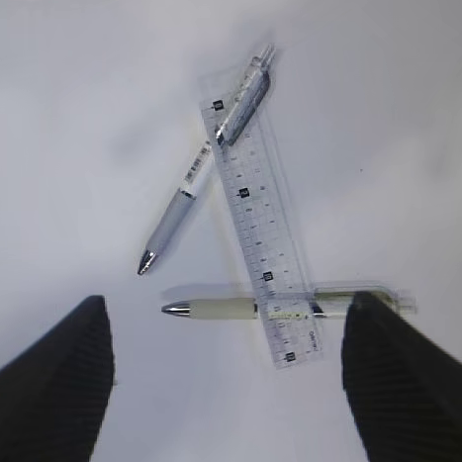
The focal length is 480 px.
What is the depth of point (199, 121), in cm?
27.7
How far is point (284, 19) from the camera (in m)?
0.271
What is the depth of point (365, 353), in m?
0.104
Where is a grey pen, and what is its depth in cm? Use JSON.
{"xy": [251, 90], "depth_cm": 26.7}
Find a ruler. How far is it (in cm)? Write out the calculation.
Position in the image: (244, 162)
Edge pixels: (241, 136), (306, 362)
Size in the image = sqrt((306 - 241)^2 + (362 - 136)^2) = 235 px
Real size: about 14.2 cm
Distance = focal length * real size / size in the image = 480 * 14.2 / 235 = 29.0 cm
